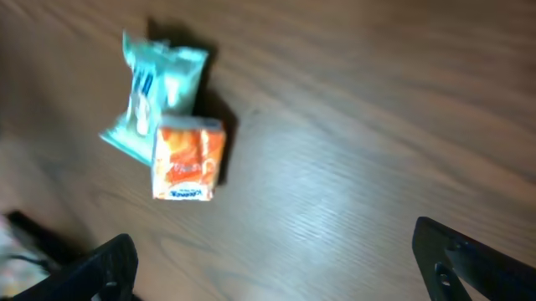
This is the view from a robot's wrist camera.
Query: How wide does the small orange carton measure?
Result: 53 millimetres
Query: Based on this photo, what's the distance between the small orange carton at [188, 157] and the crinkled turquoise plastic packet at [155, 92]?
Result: 56 millimetres
